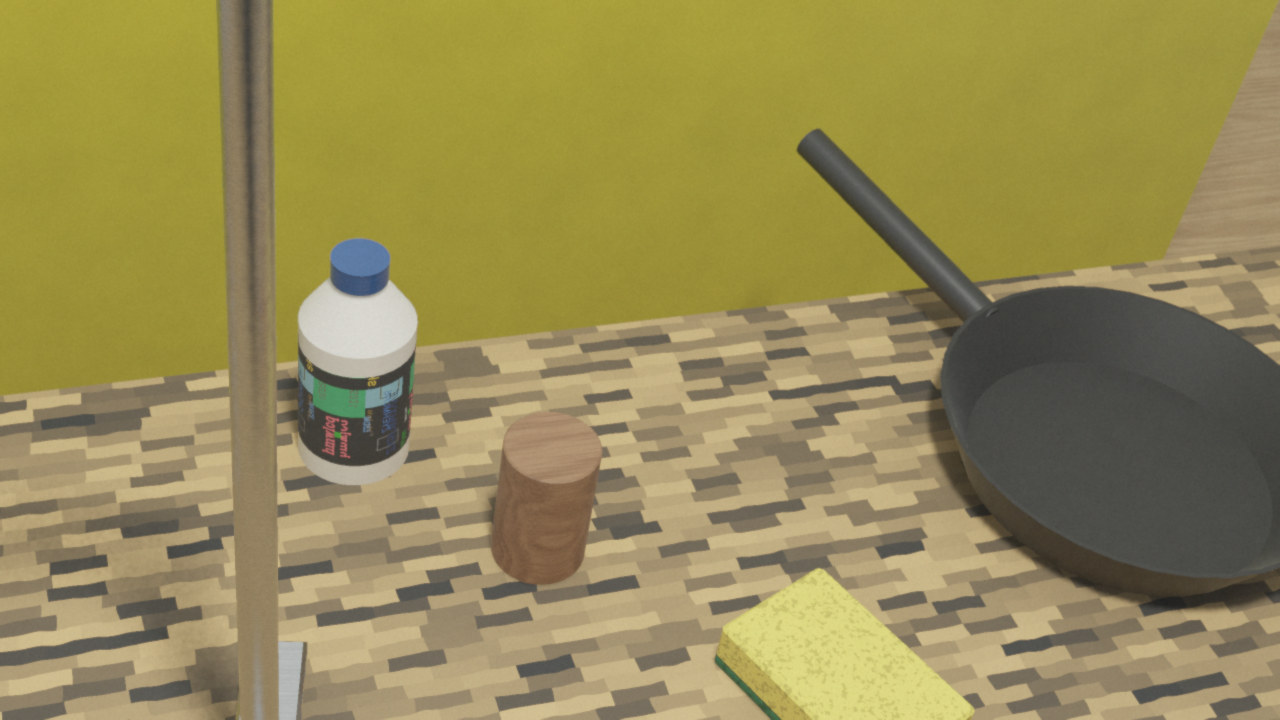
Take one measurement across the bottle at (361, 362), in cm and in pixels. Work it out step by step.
Physical size ≈ 6.0 cm
Edges: (298, 362), (414, 362)
Apparent size = 414 - 298 = 116 px
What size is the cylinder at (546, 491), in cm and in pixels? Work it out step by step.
Physical size ≈ 9.2 cm
Edges: (535, 583), (556, 412)
Apparent size = √((556 - 535)² + (583 - 412)²) = 172 px
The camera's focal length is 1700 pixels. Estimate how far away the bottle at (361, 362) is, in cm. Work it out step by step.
Depth = focal length × physical size / apparent size = 1700 × 6.0 / 116 = 87.9 cm
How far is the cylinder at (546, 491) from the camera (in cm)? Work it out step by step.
Depth = focal length × physical size / apparent size = 1700 × 9.2 / 172 = 90.9 cm
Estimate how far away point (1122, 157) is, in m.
1.476
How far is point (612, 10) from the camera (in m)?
1.200
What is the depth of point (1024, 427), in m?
1.033
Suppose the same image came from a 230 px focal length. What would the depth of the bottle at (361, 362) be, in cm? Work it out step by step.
Depth = focal length × physical size / apparent size = 230 × 6.0 / 116 = 11.9 cm
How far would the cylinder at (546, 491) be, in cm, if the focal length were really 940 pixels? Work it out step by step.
Depth = focal length × physical size / apparent size = 940 × 9.2 / 172 = 50.3 cm
